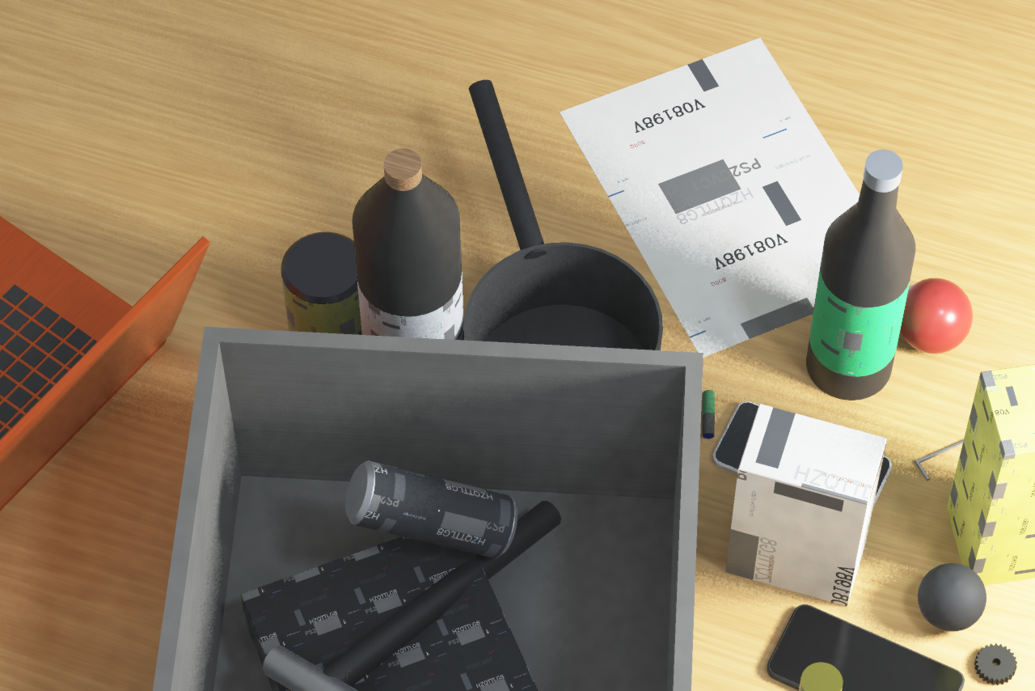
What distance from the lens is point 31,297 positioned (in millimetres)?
2622

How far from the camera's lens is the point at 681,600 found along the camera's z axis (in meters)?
2.23

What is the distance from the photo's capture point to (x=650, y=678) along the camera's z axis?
2.43 metres

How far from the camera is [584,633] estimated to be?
2.46m

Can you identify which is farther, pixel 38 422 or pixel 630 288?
pixel 630 288

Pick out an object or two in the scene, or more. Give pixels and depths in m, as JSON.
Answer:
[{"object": "phone", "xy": [855, 657], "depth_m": 2.437}, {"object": "bottle", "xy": [862, 288], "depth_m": 2.428}]

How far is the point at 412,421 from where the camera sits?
2440 mm

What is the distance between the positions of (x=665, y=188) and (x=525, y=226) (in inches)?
7.69

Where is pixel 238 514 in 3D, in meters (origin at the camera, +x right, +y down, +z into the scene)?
(-0.238, 0.144, 2.516)

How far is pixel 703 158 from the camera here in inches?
106.95

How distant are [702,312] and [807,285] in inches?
3.92

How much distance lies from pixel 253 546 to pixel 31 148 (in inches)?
18.74

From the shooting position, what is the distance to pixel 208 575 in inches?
92.89

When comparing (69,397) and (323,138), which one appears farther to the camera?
(323,138)

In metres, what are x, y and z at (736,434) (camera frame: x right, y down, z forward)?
(0.190, 0.077, 2.551)

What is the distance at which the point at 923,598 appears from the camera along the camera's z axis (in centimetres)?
243.1

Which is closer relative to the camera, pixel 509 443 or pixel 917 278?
pixel 509 443

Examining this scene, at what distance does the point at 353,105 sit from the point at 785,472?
640 mm
